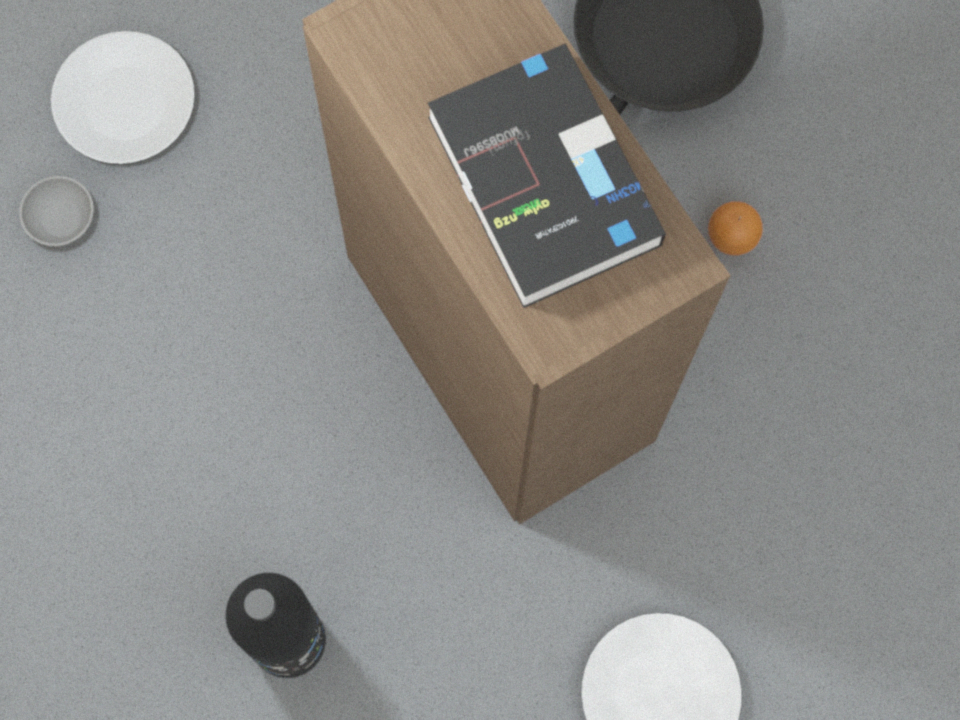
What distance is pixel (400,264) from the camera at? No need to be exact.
1.9 meters
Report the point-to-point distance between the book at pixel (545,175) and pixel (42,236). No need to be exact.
0.9 meters
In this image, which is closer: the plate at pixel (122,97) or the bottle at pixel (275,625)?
The bottle
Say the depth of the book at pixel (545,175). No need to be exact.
1.6 meters
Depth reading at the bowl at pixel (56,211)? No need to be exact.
2.3 meters
